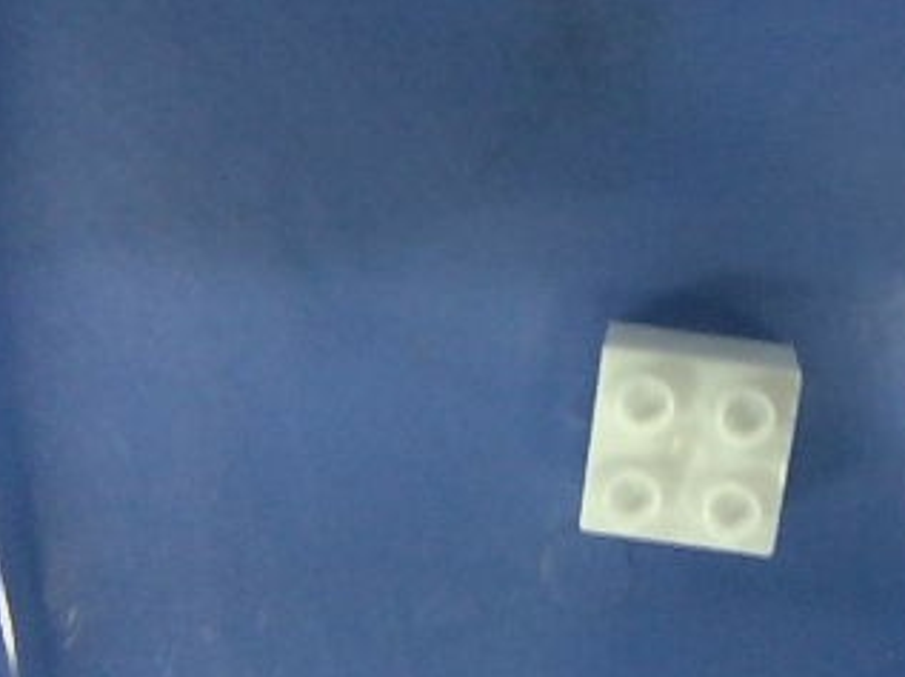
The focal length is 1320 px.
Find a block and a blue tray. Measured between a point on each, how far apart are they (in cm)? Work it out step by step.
Block: at (695, 415), depth ≈ 24.9 cm
Blue tray: at (275, 7), depth ≈ 26.3 cm
Gap in the image plane ≈ 11.5 cm
Depth gap = 26.3 - 24.9 = 1.4 cm
Distance = √(gap in the image plane² + depth gap²) = √(11.5² + 1.4²) = 11.6 cm
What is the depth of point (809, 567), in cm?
27.9
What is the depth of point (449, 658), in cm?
28.8
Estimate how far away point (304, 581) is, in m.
0.286
